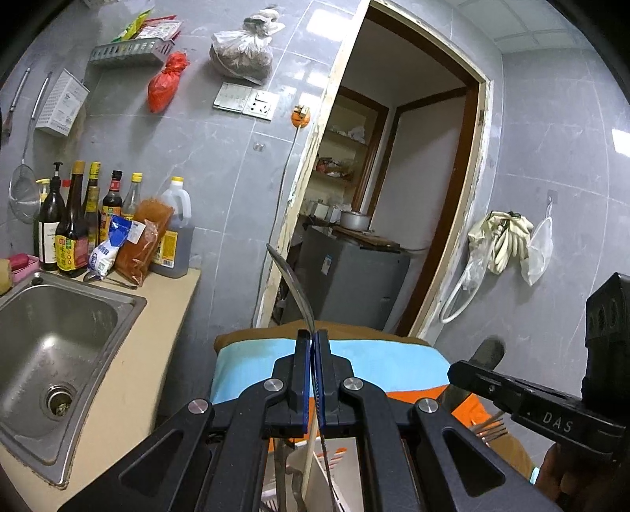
### Could you figure out which of pixel x=397, y=305 and pixel x=414, y=407 is farther away?
pixel x=397, y=305

### Pixel x=347, y=151 is how far from pixel x=208, y=292? I need it in inches. Just the number.
72.4

### Please give distance of pixel x=414, y=407 from pixel x=348, y=240. I need it in inches. Just the number.
49.5

